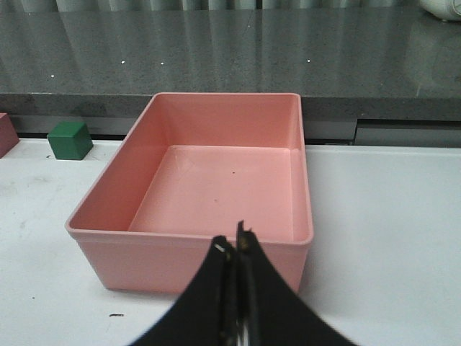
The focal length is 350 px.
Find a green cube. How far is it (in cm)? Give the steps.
Location: (69, 138)
Edge pixels: (69, 122), (69, 159)
Span in the image = 159 - 122 = 37 px
True span ≈ 6.7 cm
Distance = focal length · true span / span in the image = 350 · 6.7 / 37 = 63.4 cm
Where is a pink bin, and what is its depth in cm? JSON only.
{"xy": [205, 162], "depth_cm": 60.2}
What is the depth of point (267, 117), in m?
0.597
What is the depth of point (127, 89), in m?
0.636
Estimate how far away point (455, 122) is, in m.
0.597
